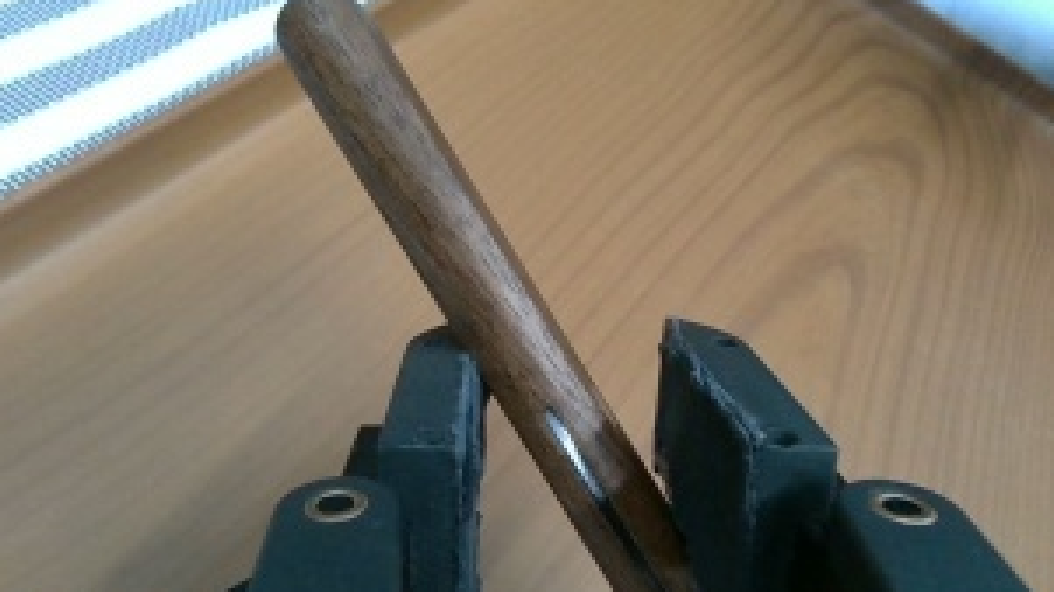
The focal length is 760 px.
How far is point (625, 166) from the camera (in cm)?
21.2
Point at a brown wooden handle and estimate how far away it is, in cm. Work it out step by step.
Position in the image: (446, 215)
Edge pixels: (480, 367), (555, 322)
Apparent size = sqrt((555 - 480)^2 + (367 - 322)^2) = 87 px
Actual size ≈ 1.0 cm
Distance from the camera = focal length * actual size / apparent size = 760 * 1.0 / 87 = 8.7 cm
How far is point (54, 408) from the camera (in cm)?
12.8
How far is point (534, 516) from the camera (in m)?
0.144
